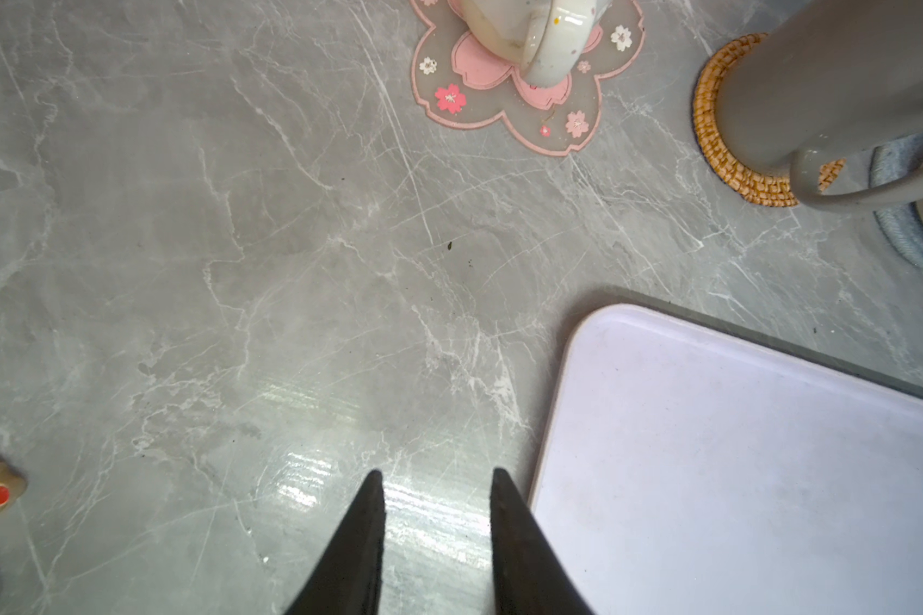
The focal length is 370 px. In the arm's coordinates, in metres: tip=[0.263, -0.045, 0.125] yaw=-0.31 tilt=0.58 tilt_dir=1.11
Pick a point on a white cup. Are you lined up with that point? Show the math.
White cup: at (532, 6)
Where the gripper would land: (415, 402)
Offset right in the picture ≈ 0.053 m
Offset up in the picture ≈ 0.179 m
Picture right, in the arm's axes = (cos(yaw), sin(yaw)) = (cos(-0.31), sin(-0.31)) = (0.952, -0.305)
Picture up, in the arm's axes = (-sin(yaw), cos(yaw)) = (0.305, 0.952)
Move = offset right * picture right + offset up * picture up = 0.053 * (0.952, -0.305) + 0.179 * (0.305, 0.952) = (0.105, 0.154) m
Target = tip + move = (0.263, -0.045) + (0.105, 0.154) = (0.368, 0.109) m
Length of the move = sqrt(0.105^2 + 0.154^2) = 0.186 m
Lined up (within 0.02 m)? 0.186 >= 0.02, so no
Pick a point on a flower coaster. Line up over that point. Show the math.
Flower coaster: at (470, 88)
Where the gripper would land: (415, 402)
Offset right in the picture ≈ 0.034 m
Offset up in the picture ≈ 0.176 m
Picture right, in the arm's axes = (cos(yaw), sin(yaw)) = (cos(-0.31), sin(-0.31)) = (0.952, -0.305)
Picture up, in the arm's axes = (-sin(yaw), cos(yaw)) = (0.305, 0.952)
Move = offset right * picture right + offset up * picture up = 0.034 * (0.952, -0.305) + 0.176 * (0.305, 0.952) = (0.086, 0.157) m
Target = tip + move = (0.263, -0.045) + (0.086, 0.157) = (0.349, 0.112) m
Length of the move = sqrt(0.086^2 + 0.157^2) = 0.179 m
Lined up to begin with (within 0.02 m)? 0.179 >= 0.02, so no
